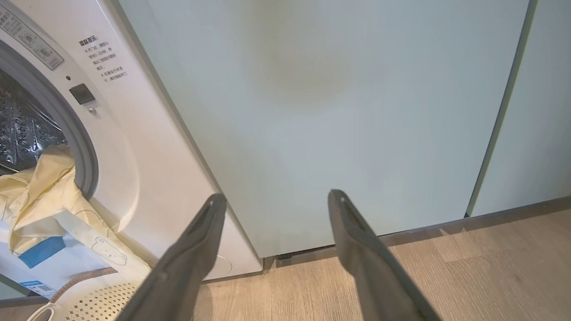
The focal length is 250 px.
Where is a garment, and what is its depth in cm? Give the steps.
Pixel: (37, 201)
Edges: (23, 260), (96, 211)
Span in pixels = √((96 − 23)² + (260 − 211)²) = 88 px
Real span ≈ 14.7 cm
Depth = focal length × real span / span in pixels = 250 × 14.7 / 88 = 41.8 cm
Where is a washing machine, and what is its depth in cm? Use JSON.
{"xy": [55, 86], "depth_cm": 29.4}
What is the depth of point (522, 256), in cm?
48.0
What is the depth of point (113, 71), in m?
0.270
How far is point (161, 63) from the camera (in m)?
0.268
